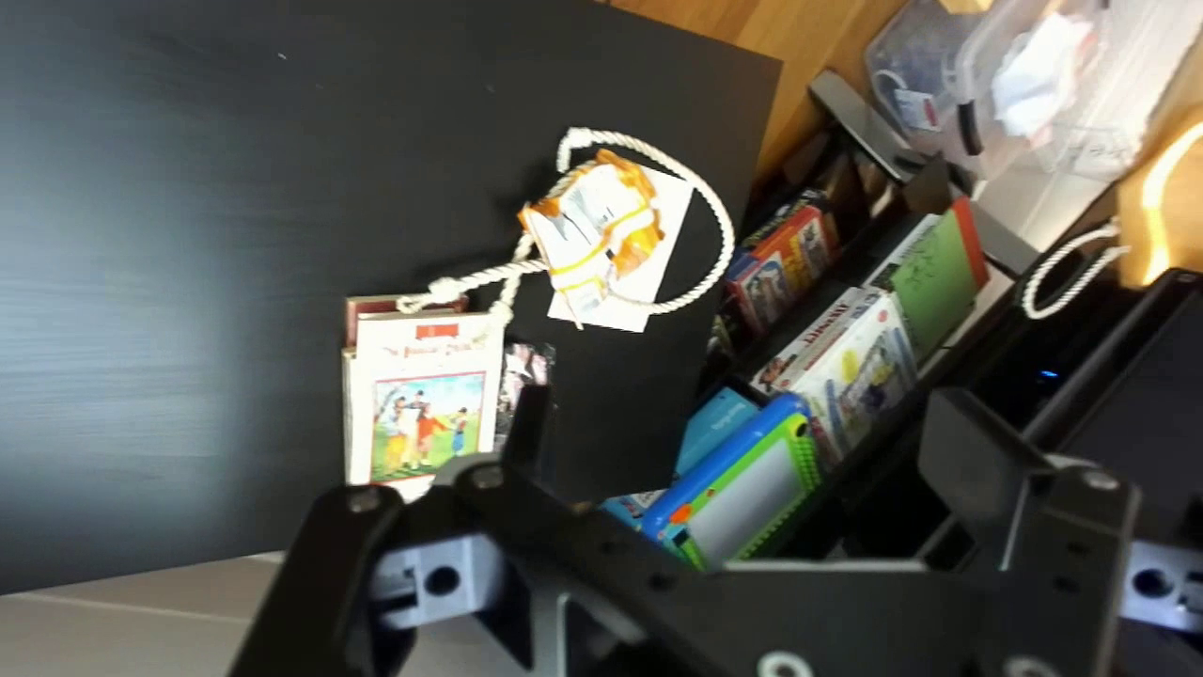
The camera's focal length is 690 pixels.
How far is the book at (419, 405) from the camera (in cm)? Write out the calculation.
True span ≈ 13.6 cm
Opposite edges: (350, 405), (496, 407)
Span in pixels = √((496 − 350)² + (407 − 405)²) = 146 px
Depth = focal length × true span / span in pixels = 690 × 13.6 / 146 = 64.3 cm
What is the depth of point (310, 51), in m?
0.529
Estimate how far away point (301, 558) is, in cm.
9.5
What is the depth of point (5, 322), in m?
0.491
